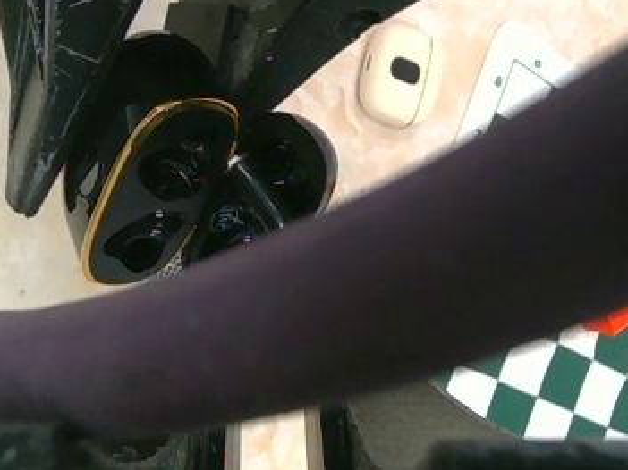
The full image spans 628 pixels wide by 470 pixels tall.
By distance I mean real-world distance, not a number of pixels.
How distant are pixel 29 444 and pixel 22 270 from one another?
1.078ft

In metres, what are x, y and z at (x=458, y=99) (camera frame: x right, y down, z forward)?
(0.086, -0.081, 0.456)

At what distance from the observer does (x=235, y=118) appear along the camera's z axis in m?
0.142

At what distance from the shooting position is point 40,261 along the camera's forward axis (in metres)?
0.345

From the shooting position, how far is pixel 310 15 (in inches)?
5.54

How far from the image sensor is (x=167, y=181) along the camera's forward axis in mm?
149

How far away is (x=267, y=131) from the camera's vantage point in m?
0.149

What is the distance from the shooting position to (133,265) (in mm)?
163

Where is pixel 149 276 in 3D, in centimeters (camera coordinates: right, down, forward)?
(-3.6, 0.9, 16.9)

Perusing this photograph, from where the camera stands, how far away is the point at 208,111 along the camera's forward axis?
13.9cm

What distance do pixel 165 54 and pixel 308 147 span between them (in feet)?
0.108

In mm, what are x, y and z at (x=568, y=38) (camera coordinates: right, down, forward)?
(165, -128, 497)

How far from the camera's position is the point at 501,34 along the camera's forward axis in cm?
46.7

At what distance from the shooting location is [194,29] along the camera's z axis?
0.561 feet
